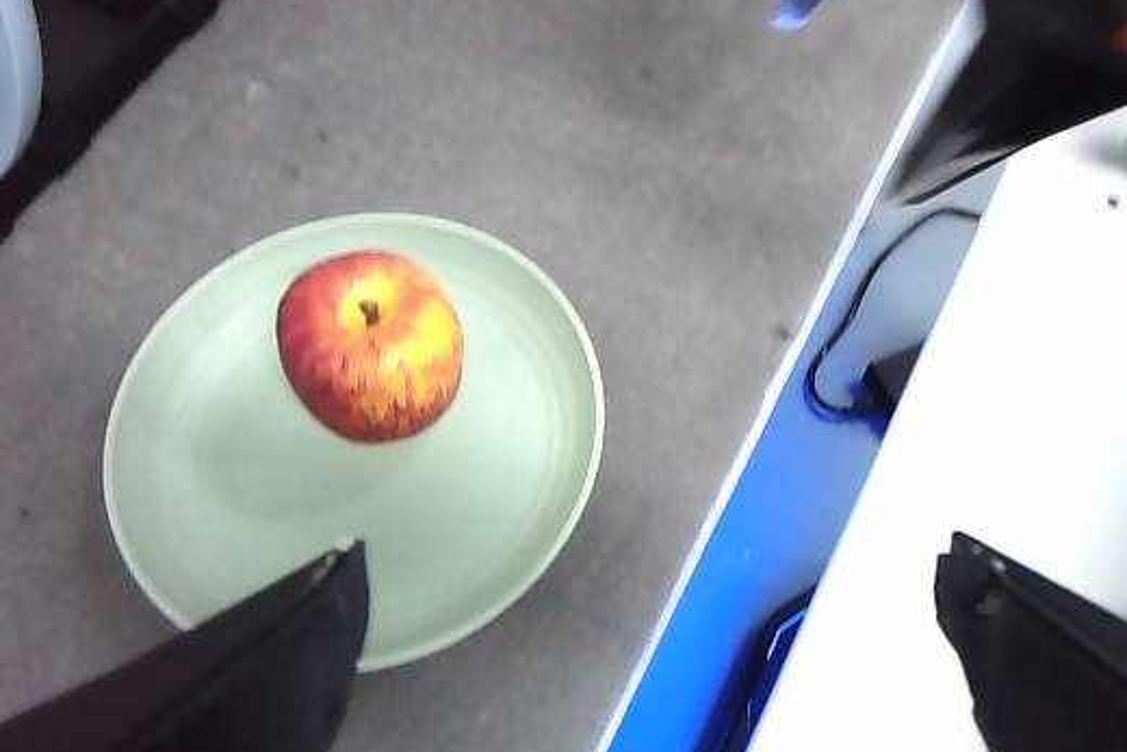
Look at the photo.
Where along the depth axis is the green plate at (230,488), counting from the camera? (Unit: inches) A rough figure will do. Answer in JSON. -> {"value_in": 16}
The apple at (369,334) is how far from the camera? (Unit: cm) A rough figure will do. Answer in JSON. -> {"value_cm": 33}
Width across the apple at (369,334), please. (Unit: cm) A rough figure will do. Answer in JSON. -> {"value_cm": 6}
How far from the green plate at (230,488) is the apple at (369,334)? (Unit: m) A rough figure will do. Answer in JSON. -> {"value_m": 0.13}
